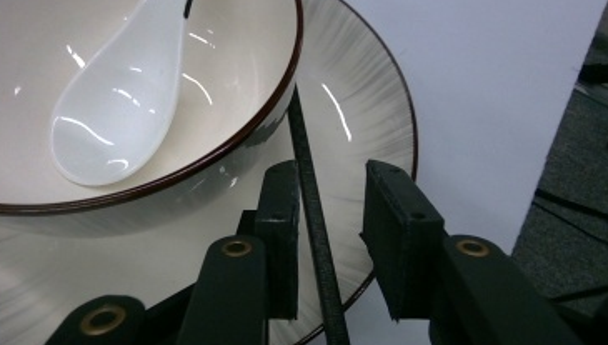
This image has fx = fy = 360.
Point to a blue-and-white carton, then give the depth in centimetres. I can't find the blue-and-white carton in this picture.
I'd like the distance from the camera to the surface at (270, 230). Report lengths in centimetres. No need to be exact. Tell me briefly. It's 7 cm away.
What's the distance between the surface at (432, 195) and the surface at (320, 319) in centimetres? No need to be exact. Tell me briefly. Somewhere around 9 cm.
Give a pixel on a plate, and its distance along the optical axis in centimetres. (365, 94), 16 cm
